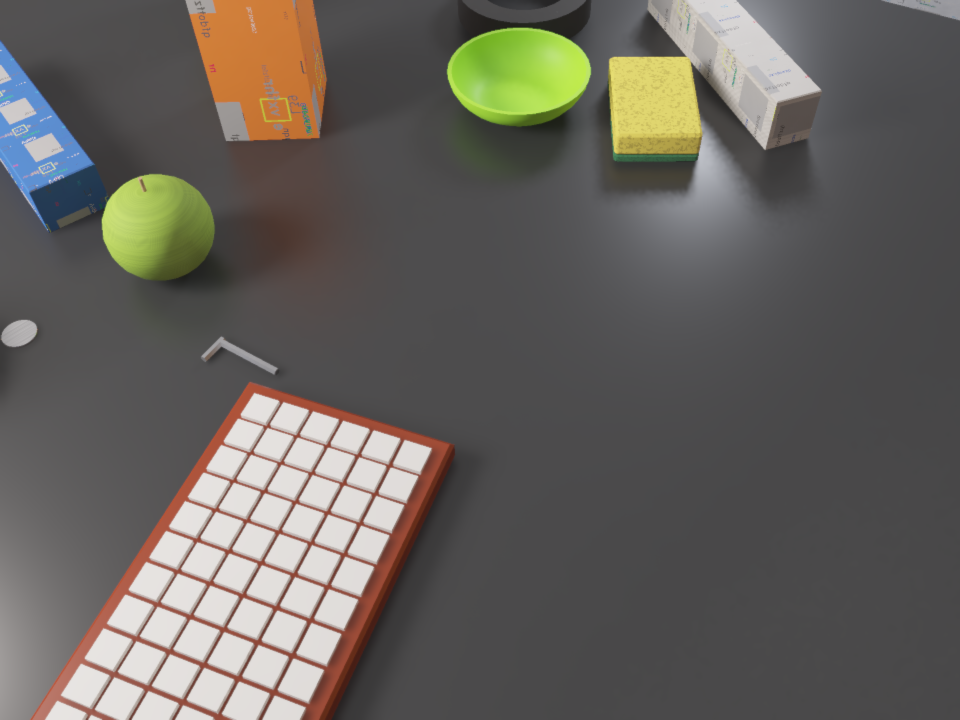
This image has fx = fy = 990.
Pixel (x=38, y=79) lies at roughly 0.796 m from the camera.
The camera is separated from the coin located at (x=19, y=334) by 0.627 m.
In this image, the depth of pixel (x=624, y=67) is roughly 0.744 m.
